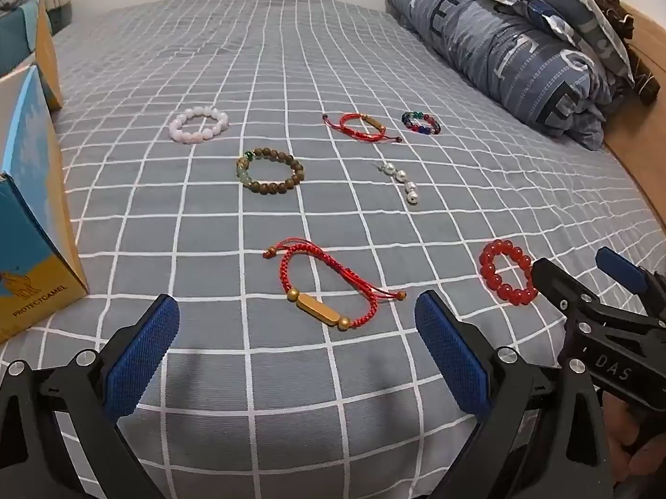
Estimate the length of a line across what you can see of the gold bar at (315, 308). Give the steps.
Actual size ≈ 3.0 cm
Endpoints: (297, 297), (338, 322)
Size in the image = √((338 - 297)² + (322 - 297)²) = 48 px
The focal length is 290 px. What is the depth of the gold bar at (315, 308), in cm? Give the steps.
Distance = focal length · actual size / size in the image = 290 · 3.0 / 48 = 18.1 cm
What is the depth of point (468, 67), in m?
0.64
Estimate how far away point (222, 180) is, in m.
0.25
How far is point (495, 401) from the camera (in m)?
0.05
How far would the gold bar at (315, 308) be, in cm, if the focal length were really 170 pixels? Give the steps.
Distance = focal length · actual size / size in the image = 170 · 3.0 / 48 = 10.6 cm
